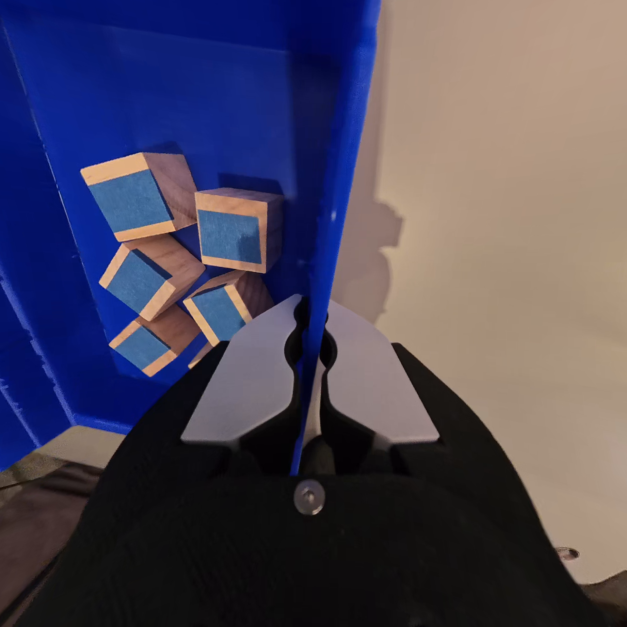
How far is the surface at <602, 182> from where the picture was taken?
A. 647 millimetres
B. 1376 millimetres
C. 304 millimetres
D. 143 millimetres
D.
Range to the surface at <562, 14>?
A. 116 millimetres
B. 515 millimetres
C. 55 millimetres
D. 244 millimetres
A.
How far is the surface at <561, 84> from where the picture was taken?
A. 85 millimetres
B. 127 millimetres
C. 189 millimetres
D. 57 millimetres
B.
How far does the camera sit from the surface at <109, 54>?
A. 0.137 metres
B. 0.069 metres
A.
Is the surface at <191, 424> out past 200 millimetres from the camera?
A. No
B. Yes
A.
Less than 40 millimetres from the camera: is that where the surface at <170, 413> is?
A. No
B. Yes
A.
